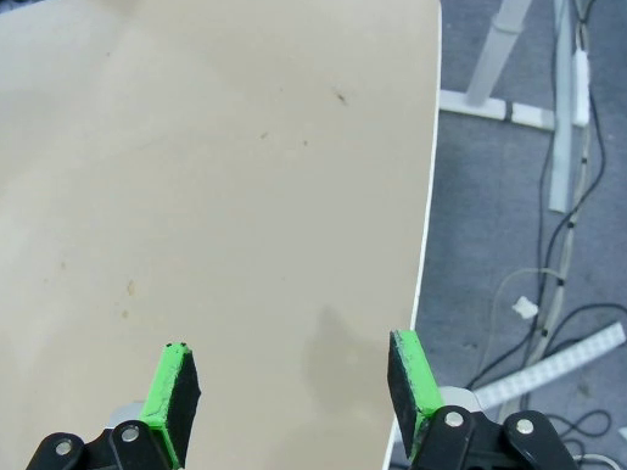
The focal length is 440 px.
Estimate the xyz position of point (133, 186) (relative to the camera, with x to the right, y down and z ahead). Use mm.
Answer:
(-152, -42, 351)

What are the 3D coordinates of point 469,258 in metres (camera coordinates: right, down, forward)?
(0.430, 0.062, 1.166)

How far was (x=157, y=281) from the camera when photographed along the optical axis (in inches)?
13.28

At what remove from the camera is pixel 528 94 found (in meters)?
1.202

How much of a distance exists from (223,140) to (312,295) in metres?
0.142

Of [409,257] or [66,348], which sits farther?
[66,348]

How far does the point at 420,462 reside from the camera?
0.267 ft

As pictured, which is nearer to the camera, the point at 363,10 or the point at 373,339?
the point at 373,339

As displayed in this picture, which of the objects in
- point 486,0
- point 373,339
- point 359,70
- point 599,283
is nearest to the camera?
point 373,339

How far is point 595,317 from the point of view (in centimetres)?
108.2

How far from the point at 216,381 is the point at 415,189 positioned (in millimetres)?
209

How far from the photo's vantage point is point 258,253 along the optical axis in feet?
1.075

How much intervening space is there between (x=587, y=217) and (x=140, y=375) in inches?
49.28

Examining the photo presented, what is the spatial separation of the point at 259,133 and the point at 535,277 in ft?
3.449

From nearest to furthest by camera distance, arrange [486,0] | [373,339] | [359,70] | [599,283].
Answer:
[373,339] → [359,70] → [599,283] → [486,0]

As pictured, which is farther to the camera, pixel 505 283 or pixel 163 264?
pixel 505 283

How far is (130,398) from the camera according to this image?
0.328 metres

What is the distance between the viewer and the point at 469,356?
1.129m

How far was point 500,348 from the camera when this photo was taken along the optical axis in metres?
1.118

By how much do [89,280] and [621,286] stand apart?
1.335 m

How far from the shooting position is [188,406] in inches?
4.70

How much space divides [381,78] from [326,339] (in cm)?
20.4

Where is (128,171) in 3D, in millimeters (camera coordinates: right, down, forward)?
(-158, -56, 354)
